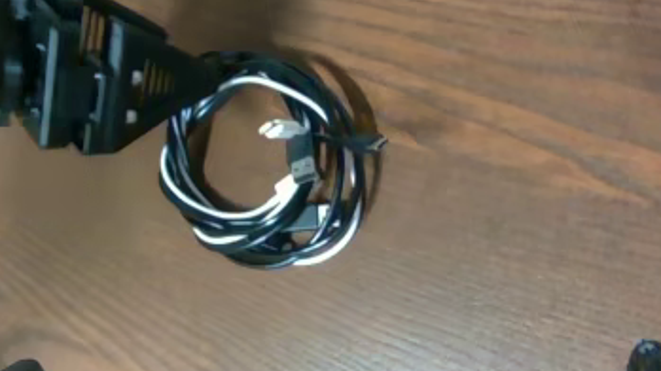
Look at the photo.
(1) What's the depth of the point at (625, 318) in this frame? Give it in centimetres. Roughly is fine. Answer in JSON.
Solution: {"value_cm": 26}
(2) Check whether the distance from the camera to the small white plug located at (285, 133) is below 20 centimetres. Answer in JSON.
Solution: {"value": false}
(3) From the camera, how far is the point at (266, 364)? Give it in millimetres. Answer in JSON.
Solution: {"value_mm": 335}
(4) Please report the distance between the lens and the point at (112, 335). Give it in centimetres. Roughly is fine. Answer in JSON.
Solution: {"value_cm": 39}
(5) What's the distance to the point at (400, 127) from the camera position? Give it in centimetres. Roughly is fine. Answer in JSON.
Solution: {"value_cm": 33}
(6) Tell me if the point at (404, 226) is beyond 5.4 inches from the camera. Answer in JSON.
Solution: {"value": true}
